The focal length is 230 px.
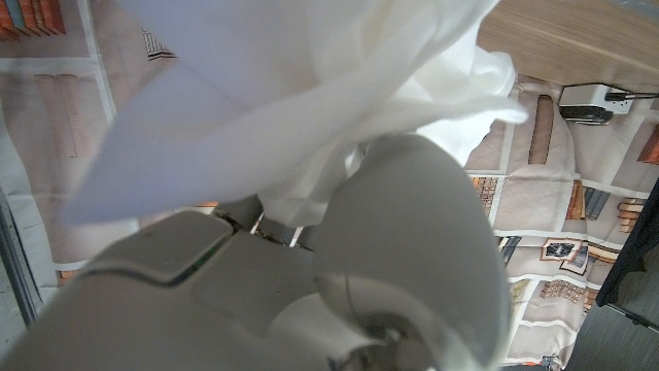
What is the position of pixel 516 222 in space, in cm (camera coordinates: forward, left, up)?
(63.5, -50.7, -7.3)

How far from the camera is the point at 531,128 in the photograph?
583mm

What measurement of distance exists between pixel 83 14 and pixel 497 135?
2.810 ft

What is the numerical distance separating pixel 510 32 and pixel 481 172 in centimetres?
30.1

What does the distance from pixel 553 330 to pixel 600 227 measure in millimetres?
348

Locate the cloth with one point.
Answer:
[310, 94]

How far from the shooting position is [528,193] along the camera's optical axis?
61.8 centimetres

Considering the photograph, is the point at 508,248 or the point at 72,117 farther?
the point at 508,248

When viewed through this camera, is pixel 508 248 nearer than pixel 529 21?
No

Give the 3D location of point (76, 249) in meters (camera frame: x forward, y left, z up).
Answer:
(0.482, 0.541, -0.109)

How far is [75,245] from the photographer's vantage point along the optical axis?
0.48 metres

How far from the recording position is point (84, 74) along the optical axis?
0.40 metres

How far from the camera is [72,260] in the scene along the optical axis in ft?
1.59

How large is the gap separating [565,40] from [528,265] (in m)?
0.56

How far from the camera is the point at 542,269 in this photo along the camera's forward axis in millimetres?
689

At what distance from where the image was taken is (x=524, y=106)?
0.57 metres

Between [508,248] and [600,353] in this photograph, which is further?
[600,353]

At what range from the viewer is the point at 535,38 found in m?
0.38
